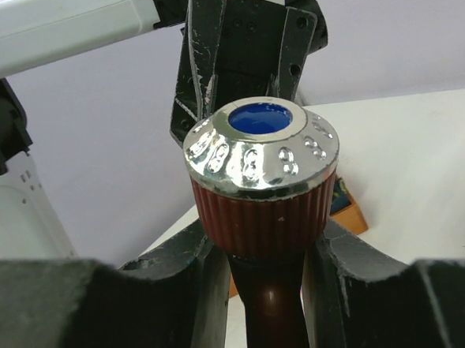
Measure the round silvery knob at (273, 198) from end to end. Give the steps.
Actual size ≈ 4.2 cm
Endpoints: (248, 97), (288, 254)
Size in the image = sqrt((288 - 248)^2 + (254 - 97)^2) = 162 px
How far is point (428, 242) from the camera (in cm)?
42.1
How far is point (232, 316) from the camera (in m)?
0.474
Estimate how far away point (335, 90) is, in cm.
94.4
